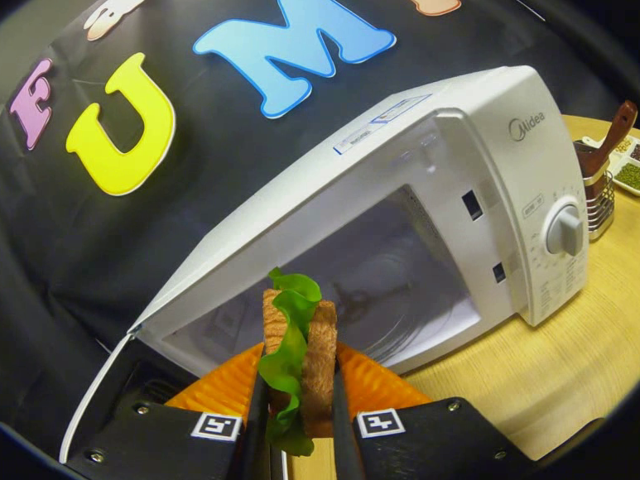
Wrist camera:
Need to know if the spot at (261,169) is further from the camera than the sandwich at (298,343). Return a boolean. True
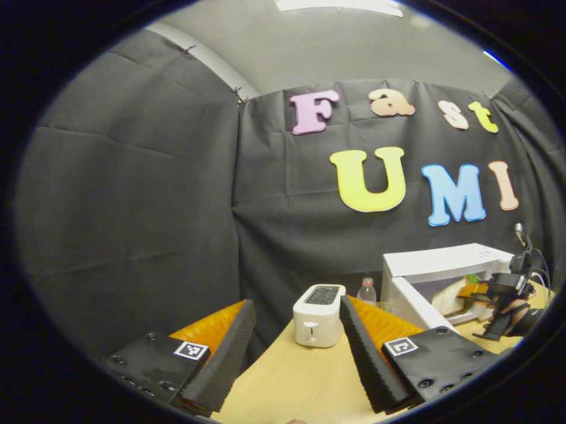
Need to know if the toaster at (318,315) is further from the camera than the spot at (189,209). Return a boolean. False
